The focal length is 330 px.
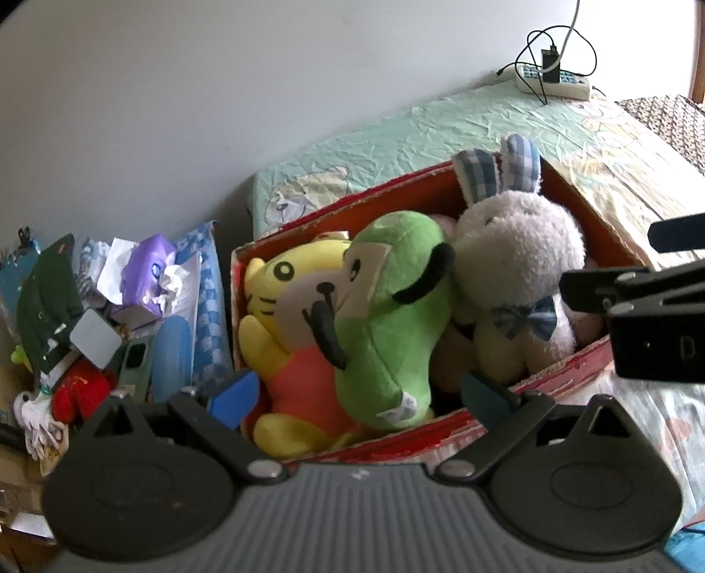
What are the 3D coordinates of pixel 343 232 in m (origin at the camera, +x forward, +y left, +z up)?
(0.277, 0.017, 0.052)

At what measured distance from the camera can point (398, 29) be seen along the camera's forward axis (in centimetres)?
44.2

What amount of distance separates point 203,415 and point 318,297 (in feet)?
0.480

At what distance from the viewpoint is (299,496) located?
50mm

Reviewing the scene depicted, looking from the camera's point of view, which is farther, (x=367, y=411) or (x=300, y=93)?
(x=300, y=93)

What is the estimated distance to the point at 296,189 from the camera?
0.512 meters

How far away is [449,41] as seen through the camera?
1.560 ft

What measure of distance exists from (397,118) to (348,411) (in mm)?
560

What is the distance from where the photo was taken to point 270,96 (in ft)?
1.606

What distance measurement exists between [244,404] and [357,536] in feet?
0.283

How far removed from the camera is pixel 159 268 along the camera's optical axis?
478 millimetres

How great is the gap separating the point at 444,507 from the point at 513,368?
0.531 ft

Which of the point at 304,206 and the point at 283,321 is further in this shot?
the point at 304,206

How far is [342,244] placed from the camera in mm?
250

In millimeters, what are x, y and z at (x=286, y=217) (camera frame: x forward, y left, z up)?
(480, 118, 116)

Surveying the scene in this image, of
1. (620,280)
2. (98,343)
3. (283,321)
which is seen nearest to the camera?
(620,280)

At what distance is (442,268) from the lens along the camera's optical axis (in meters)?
0.147

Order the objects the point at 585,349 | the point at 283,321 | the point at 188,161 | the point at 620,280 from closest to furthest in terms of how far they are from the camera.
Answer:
the point at 620,280 → the point at 585,349 → the point at 283,321 → the point at 188,161

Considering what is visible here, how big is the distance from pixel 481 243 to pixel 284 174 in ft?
1.574

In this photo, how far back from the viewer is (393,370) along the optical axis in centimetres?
15.8

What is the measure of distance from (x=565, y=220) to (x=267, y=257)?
231 millimetres

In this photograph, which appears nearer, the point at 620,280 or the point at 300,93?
the point at 620,280

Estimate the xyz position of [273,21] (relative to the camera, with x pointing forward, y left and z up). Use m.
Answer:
(0.381, 0.146, 0.442)
